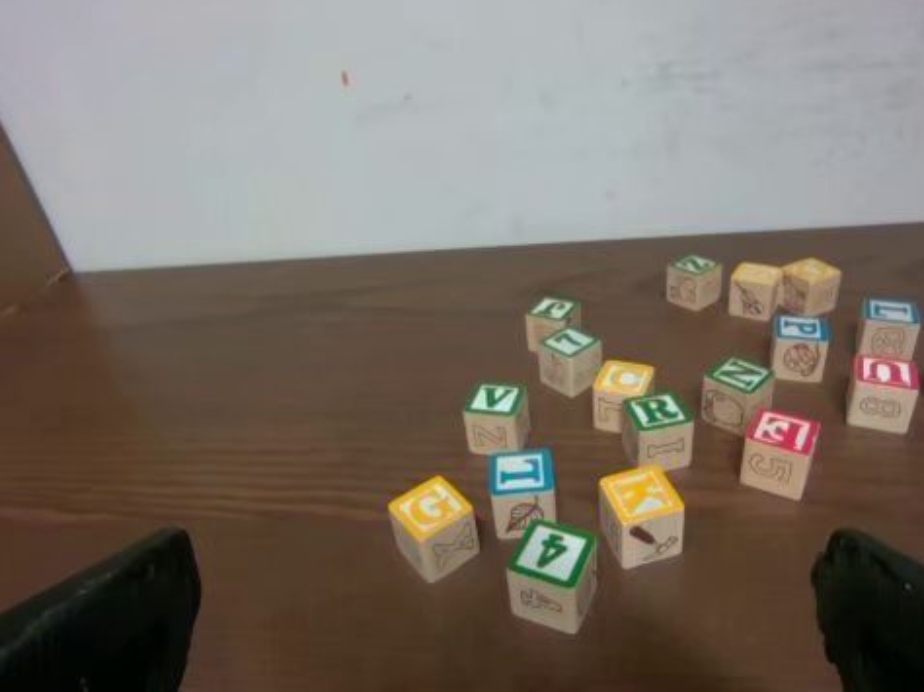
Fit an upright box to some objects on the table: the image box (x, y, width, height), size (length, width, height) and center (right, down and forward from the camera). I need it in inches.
1. wooden alphabet block: [507, 520, 90, 114], [1.3, 1.2, 1.2], [1.6, 4.0, 10.5] in
2. wooden alphabet block: [598, 466, 86, 103], [1.2, 1.1, 1.2], [3.2, 3.2, 11.3] in
3. wooden alphabet block: [390, 476, 90, 107], [1.3, 1.2, 1.2], [-0.5, 3.5, 11.8] in

